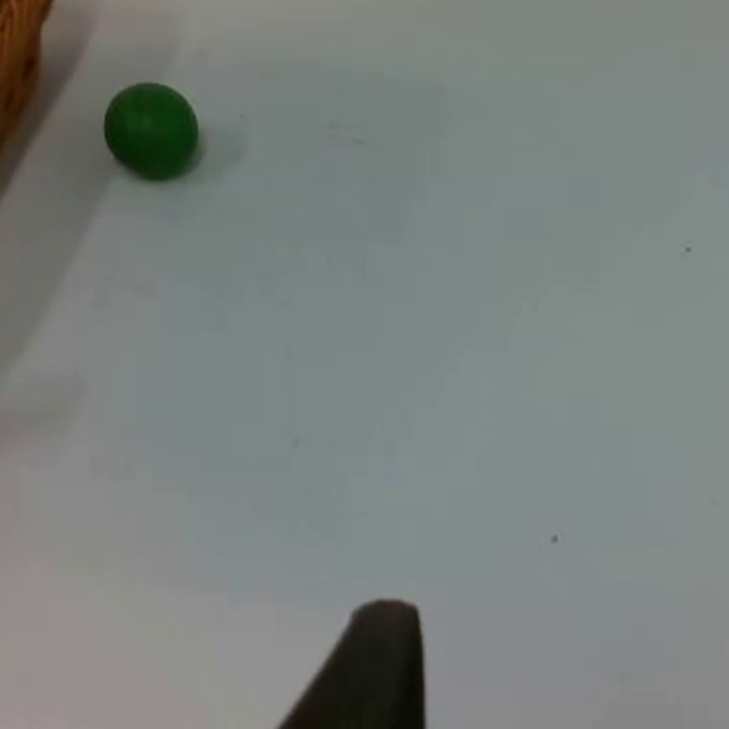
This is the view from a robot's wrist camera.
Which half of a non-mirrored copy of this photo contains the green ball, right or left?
left

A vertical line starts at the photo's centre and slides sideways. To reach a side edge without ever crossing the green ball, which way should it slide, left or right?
right

